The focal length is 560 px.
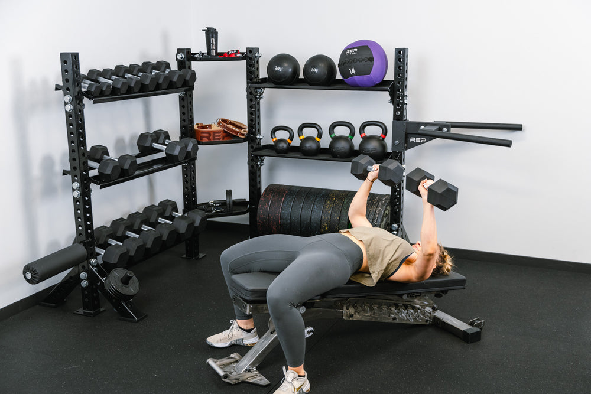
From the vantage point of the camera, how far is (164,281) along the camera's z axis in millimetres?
3441

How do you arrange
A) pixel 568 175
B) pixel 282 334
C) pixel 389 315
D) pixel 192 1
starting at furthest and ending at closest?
pixel 192 1
pixel 568 175
pixel 389 315
pixel 282 334

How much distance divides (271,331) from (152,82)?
157cm

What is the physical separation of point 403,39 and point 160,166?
177 cm

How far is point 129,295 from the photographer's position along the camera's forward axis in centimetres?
290

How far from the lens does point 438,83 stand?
364 centimetres

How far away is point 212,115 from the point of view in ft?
14.0

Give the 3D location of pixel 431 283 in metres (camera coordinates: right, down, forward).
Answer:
(0.63, 0.40, 2.58)

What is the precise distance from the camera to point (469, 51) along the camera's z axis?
11.6 ft

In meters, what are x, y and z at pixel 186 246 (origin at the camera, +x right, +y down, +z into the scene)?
(-0.74, 0.34, 3.79)

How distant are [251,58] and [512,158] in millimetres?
1797

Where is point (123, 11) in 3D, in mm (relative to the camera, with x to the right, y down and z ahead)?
(-1089, -1177, 3543)

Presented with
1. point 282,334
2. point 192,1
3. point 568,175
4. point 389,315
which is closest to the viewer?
point 282,334

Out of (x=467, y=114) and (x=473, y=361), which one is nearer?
(x=473, y=361)

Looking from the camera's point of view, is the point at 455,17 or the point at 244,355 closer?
the point at 244,355

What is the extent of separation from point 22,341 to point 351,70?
226 centimetres

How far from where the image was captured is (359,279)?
2.52 meters

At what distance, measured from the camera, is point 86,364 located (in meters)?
2.50

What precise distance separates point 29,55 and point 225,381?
1937mm

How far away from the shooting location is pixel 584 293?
10.7ft

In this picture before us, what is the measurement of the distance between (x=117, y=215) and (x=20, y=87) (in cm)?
106

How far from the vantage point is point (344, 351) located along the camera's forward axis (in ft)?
8.60
